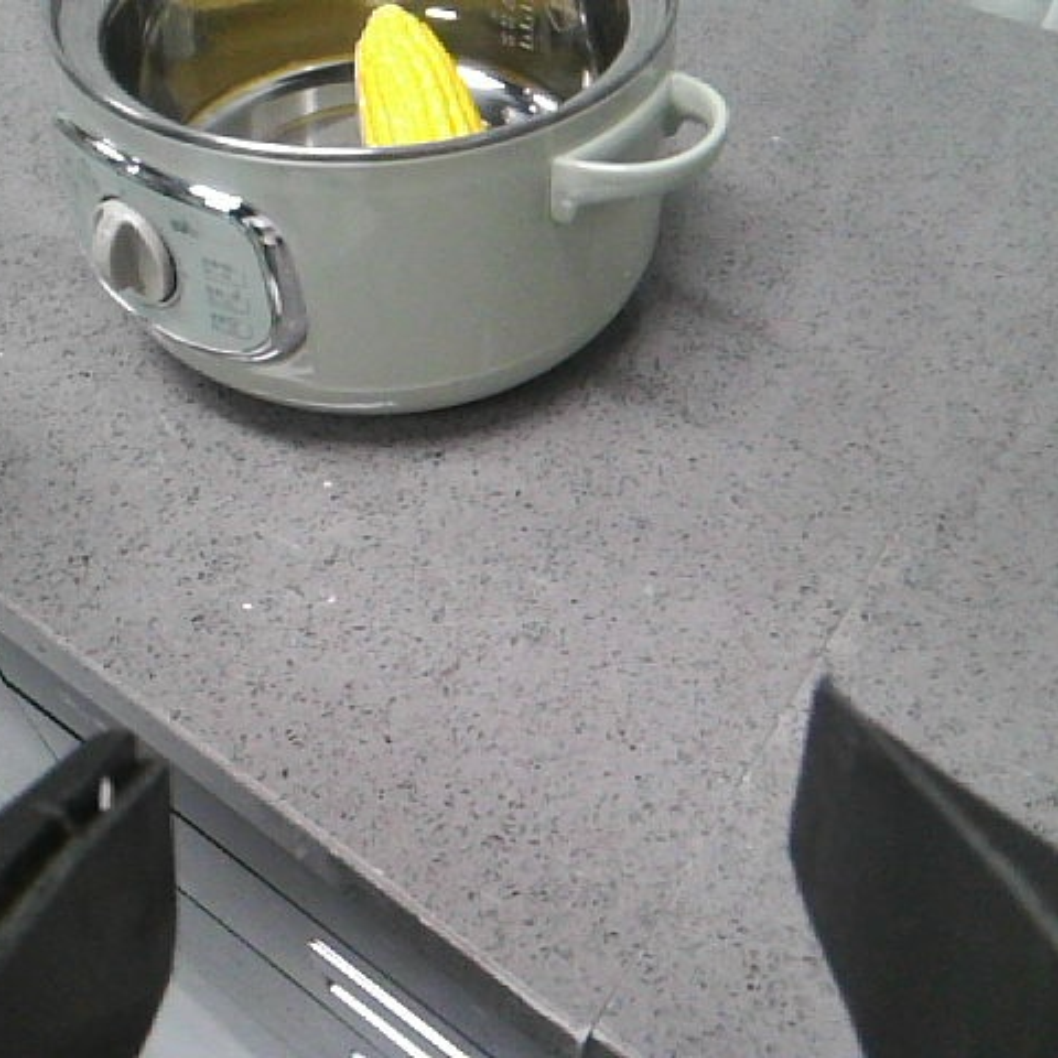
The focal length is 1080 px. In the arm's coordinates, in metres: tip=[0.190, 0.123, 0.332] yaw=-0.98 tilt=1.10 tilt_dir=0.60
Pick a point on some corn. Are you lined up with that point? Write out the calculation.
Corn: pixel (411, 93)
Where the gripper would land if lowered vertically: below the image
Gap right in the image ≈ -0.022 m
Gap up in the image ≈ 0.362 m
Image right, in the arm's axes = (cos(yaw), sin(yaw)) = (cos(-0.98), sin(-0.98)) = (0.557, -0.830)
Image up, in the arm's axes = (-sin(yaw), cos(yaw)) = (0.830, 0.557)
Move = gap right * image right + gap up * image up = -0.022 * (0.557, -0.830) + 0.362 * (0.830, 0.557) = (0.288, 0.220) m
Goal = tip + move = (0.190, 0.123) + (0.288, 0.220) = (0.478, 0.343) m
Distance to move = sqrt(0.288^2 + 0.220^2) = 0.362 m
Lined up (within 0.02 m)? 0.362 >= 0.02, so no
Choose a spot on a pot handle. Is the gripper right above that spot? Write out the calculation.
Pot handle: pixel (583, 181)
Where the gripper would land if lowered vertically: below the image
Gap right in the image ≈ 0.037 m
Gap up in the image ≈ 0.265 m
Image right, in the arm's axes = (cos(yaw), sin(yaw)) = (cos(-0.98), sin(-0.98)) = (0.557, -0.830)
Image up, in the arm's axes = (-sin(yaw), cos(yaw)) = (0.830, 0.557)
Move = gap right * image right + gap up * image up = 0.037 * (0.557, -0.830) + 0.265 * (0.830, 0.557) = (0.241, 0.117) m
Goal = tip + move = (0.190, 0.123) + (0.241, 0.117) = (0.431, 0.240) m
Distance to move = sqrt(0.241^2 + 0.117^2) = 0.268 m
Lined up (within 0.02 m)? 0.268 >= 0.02, so no
